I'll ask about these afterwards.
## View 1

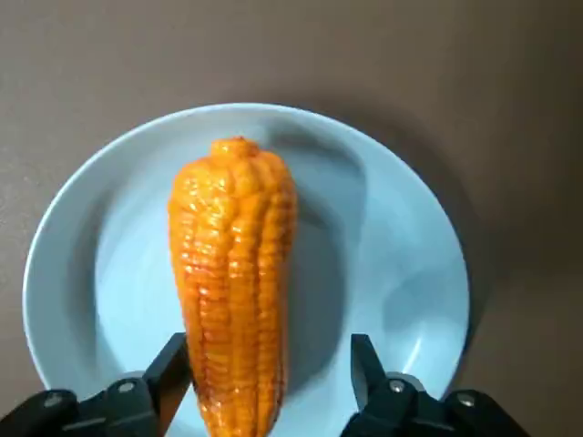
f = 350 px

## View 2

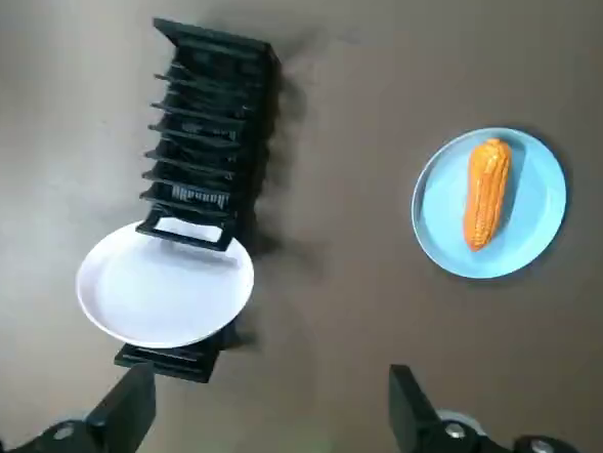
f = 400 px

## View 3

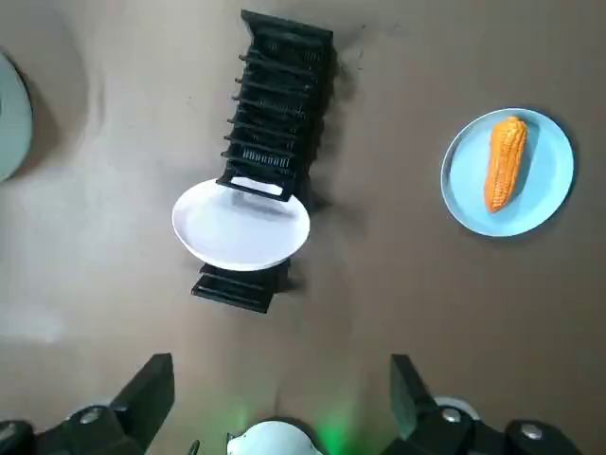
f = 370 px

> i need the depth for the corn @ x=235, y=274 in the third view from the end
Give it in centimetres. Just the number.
11.4
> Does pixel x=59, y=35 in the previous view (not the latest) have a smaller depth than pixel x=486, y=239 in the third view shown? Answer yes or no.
Yes.
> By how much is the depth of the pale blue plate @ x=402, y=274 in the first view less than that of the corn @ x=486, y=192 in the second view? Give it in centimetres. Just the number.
29.3
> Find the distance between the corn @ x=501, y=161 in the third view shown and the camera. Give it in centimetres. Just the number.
50.5
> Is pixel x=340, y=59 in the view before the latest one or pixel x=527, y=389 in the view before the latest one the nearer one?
pixel x=340, y=59 in the view before the latest one
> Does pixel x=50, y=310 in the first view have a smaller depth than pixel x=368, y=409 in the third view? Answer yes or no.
Yes.
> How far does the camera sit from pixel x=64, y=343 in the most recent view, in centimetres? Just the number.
68.2
